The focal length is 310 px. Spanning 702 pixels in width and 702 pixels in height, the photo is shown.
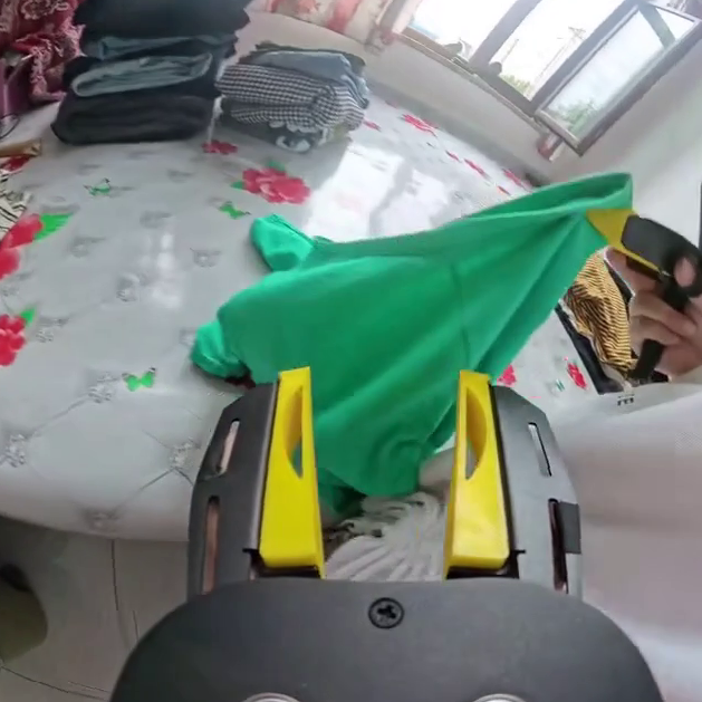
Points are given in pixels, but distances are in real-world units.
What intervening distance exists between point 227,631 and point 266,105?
836 millimetres

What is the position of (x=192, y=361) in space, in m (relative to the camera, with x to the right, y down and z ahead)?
(-0.181, 0.009, 0.337)

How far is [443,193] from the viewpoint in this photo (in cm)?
91.2

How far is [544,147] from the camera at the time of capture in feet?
5.453

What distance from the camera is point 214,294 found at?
39.8 centimetres

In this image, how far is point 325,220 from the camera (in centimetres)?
57.8

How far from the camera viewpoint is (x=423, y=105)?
1.541 m

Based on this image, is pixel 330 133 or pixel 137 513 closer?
pixel 137 513

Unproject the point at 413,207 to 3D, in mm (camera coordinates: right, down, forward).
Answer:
(154, -376, 761)

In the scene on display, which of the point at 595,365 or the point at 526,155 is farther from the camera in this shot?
the point at 526,155

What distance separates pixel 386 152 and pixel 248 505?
3.652ft

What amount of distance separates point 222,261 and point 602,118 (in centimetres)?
219.2

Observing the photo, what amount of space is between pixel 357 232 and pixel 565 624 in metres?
0.624

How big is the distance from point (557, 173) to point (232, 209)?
2.469 metres

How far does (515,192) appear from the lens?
56.42 inches

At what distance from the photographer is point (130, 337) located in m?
0.321

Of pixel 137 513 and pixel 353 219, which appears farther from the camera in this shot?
pixel 353 219

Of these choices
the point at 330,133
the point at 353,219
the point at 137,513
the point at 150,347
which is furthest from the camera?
the point at 330,133

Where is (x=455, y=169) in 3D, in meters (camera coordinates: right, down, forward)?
(0.418, -0.773, 1.151)

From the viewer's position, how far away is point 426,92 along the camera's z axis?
1464 millimetres

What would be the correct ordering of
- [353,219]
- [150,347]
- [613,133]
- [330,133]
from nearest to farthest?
[150,347], [353,219], [330,133], [613,133]

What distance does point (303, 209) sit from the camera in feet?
1.875

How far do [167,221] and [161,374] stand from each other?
0.873ft
